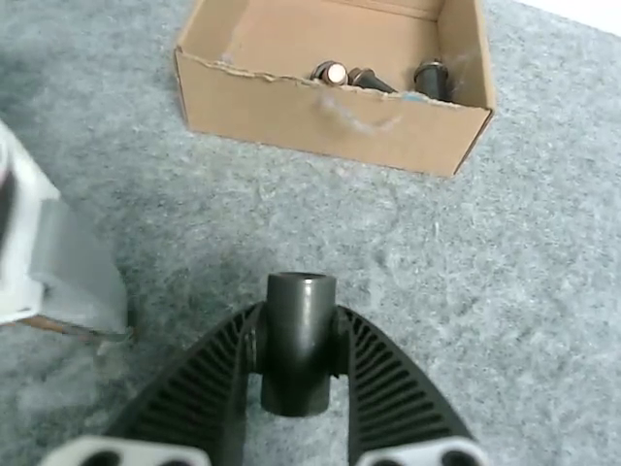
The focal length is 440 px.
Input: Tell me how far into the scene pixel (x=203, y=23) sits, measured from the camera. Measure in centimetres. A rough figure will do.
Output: 22 cm
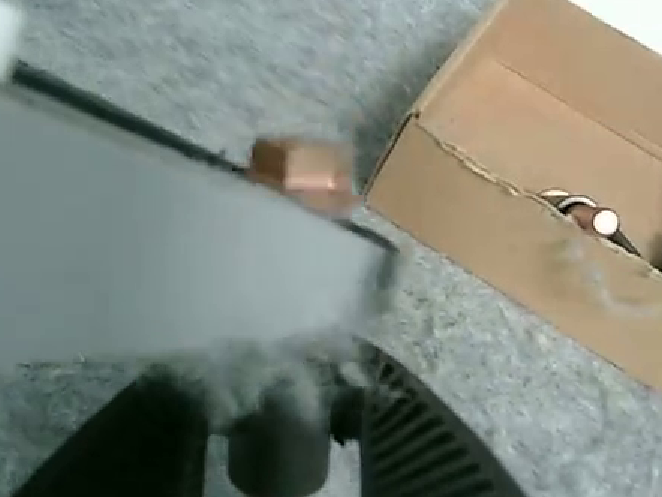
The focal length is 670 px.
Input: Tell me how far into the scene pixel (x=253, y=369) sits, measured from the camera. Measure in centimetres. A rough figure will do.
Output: 11 cm
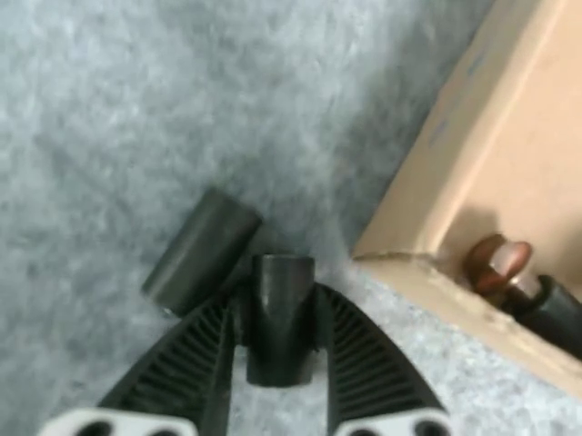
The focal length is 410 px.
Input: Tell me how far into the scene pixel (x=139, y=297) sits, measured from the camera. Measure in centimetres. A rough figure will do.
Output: 12 cm
